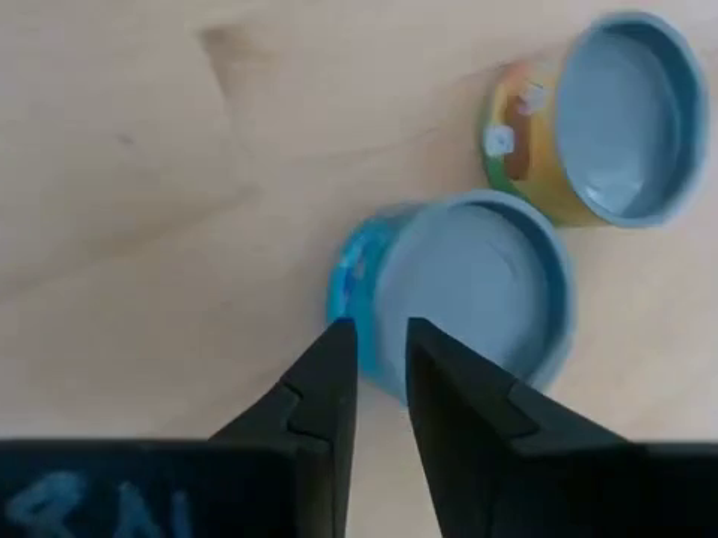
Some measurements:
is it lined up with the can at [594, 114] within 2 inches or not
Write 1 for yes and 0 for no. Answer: 0
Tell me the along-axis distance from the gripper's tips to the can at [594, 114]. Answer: The can at [594, 114]: 6.0 centimetres.
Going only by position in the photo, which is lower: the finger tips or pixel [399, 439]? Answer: Pixel [399, 439] is lower in the photo.
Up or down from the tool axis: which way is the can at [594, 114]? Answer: The gripper should go up.
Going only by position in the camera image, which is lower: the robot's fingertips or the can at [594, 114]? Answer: In the camera image, the robot's fingertips appear lower than the can at [594, 114].
